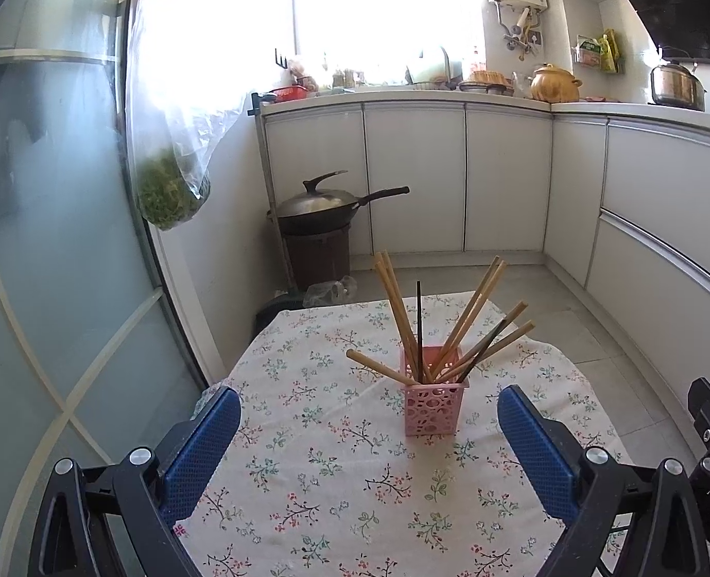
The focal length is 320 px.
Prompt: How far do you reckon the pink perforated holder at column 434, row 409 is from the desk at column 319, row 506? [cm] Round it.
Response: 18cm

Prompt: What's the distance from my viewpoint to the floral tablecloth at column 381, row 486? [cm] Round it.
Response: 32cm

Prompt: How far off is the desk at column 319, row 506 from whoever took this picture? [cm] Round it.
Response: 30cm

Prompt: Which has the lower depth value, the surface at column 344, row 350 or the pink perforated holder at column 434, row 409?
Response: the pink perforated holder at column 434, row 409

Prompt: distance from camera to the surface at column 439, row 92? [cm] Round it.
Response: 105cm

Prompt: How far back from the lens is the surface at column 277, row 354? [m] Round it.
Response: 0.56m

